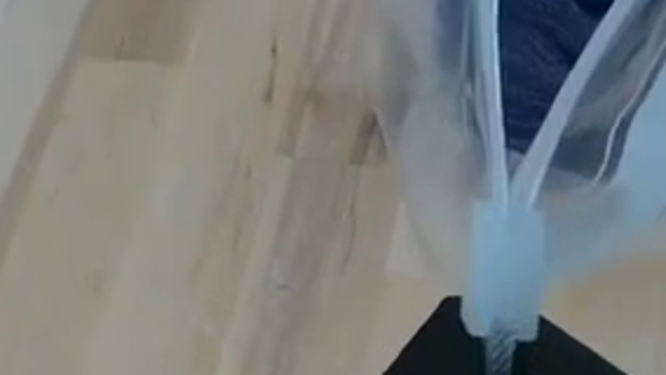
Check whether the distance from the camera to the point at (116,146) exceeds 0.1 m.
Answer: yes
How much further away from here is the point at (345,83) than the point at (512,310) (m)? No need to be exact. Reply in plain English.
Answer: Along the optical axis, the point at (345,83) lies beyond the point at (512,310) by 0.16 m.
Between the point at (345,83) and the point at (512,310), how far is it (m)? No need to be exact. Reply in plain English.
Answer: Taking depth into account, the point at (512,310) and the point at (345,83) are 0.17 m apart.
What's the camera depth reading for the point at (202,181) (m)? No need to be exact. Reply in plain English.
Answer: The camera's distance to the point at (202,181) comes out to 0.25 m.
